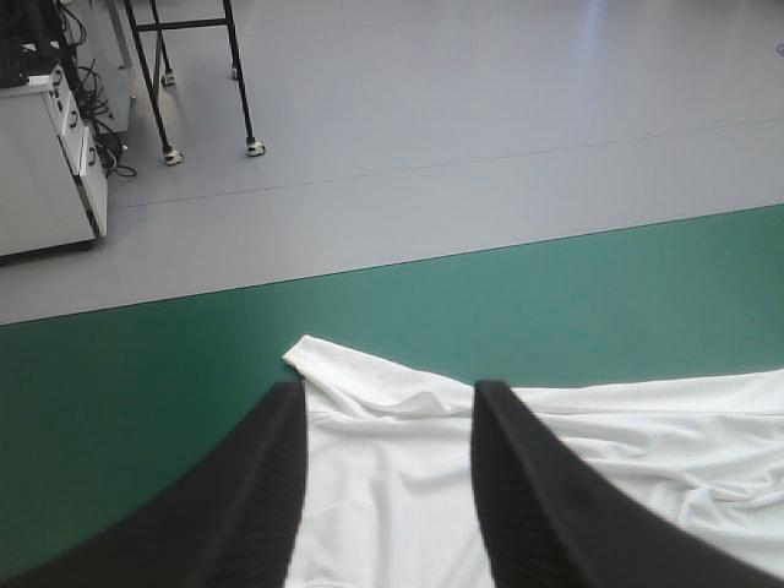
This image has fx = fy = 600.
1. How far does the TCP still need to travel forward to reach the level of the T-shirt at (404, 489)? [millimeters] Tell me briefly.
Estimated 307 millimetres.
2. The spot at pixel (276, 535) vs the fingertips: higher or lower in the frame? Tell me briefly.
The spot at pixel (276, 535) is lower in the frame.
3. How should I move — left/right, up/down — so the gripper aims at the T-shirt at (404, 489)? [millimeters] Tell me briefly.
Shift 16 millimetres to the right and 284 millimetres down.
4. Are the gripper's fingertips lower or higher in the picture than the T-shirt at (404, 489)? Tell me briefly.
In the picture, the gripper's fingertips appear higher than the T-shirt at (404, 489).
